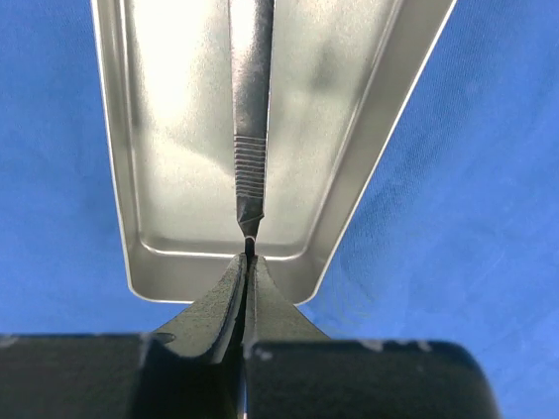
Depth of the point at (101, 66) from the viewer? No need to be exact. Tell me briefly.
11 cm from the camera.
closer one? the point at (434, 291) / the point at (391, 140)
Tell me briefly.
It's the point at (391, 140).
Find the depth of the point at (18, 80). No need to be exact. Tell me briefly.
Close to 13 cm.
Say which is more distant from the camera: the point at (184, 112) or the point at (217, 198). Tell me briefly.
The point at (217, 198) is further away.
Is the point at (112, 248) less than 8.5 cm out from the lens? True or false?
false
